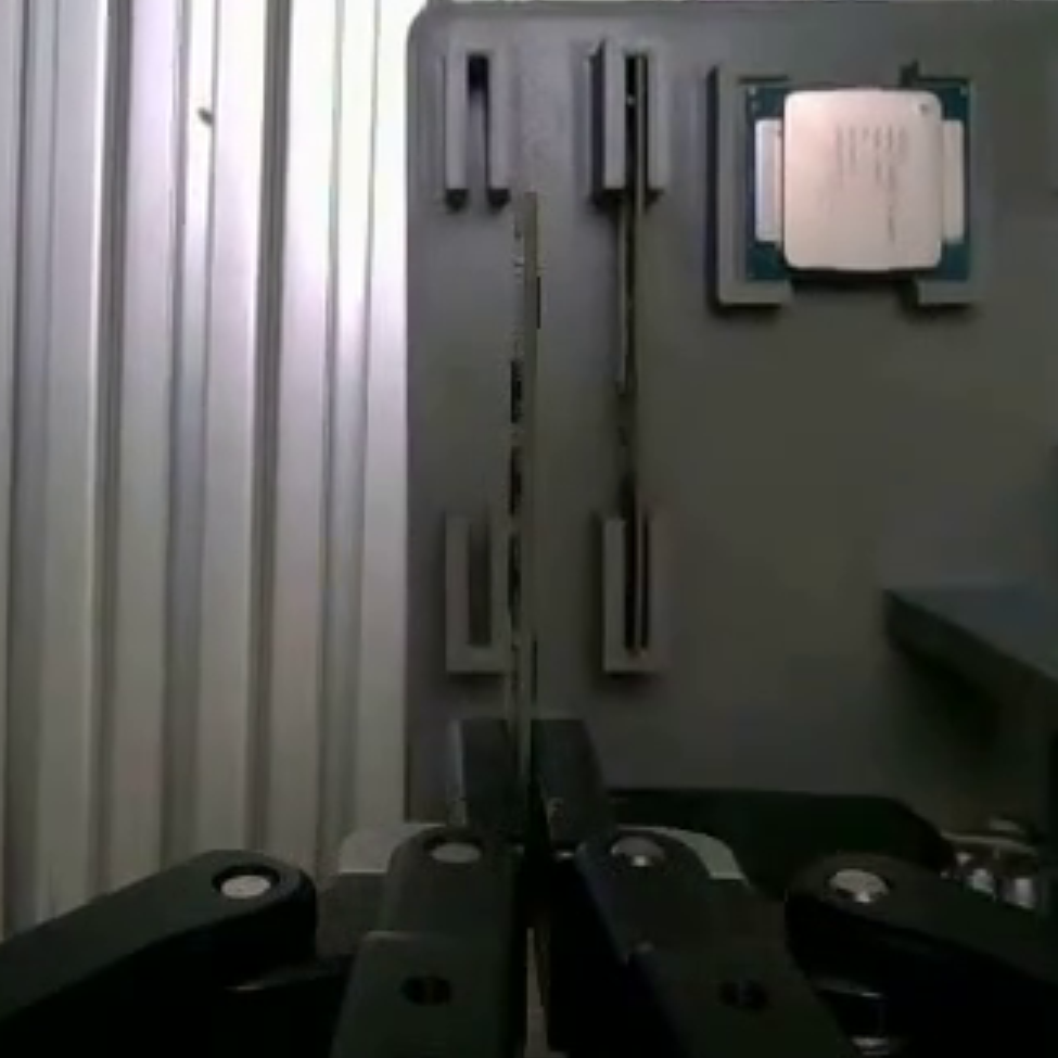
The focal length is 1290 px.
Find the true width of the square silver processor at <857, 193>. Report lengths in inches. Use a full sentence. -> Measured across, the square silver processor at <857, 193> comes to 1.9 in.
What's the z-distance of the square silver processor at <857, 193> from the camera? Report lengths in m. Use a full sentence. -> The square silver processor at <857, 193> has a depth from the camera of 0.298 m.
